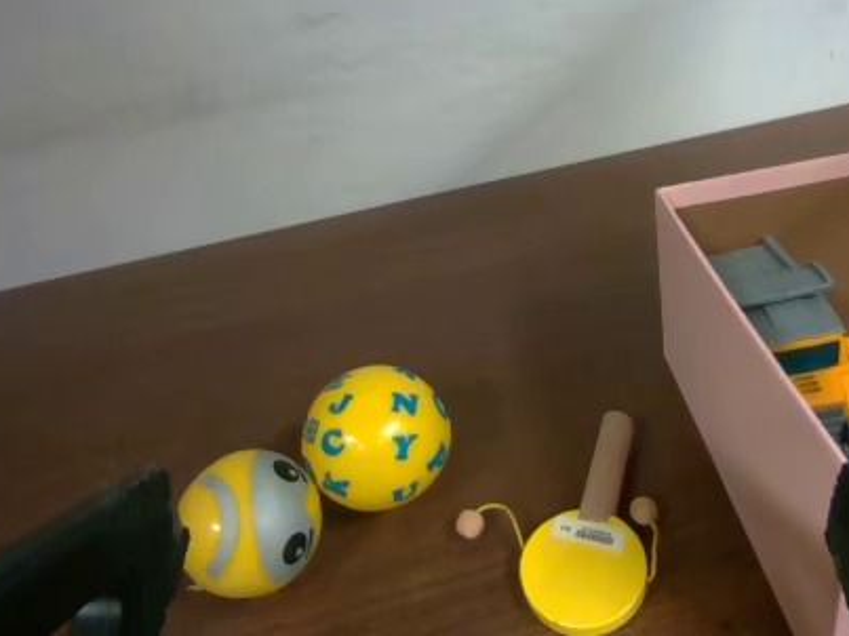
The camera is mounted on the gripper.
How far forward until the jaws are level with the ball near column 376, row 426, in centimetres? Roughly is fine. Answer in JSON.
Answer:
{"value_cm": 15}
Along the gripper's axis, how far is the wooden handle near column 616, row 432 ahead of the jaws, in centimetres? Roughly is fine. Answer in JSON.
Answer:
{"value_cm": 18}
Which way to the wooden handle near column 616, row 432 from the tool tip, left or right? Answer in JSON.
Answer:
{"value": "right"}
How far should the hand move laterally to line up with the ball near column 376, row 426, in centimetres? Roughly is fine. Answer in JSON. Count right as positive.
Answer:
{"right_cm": -6}
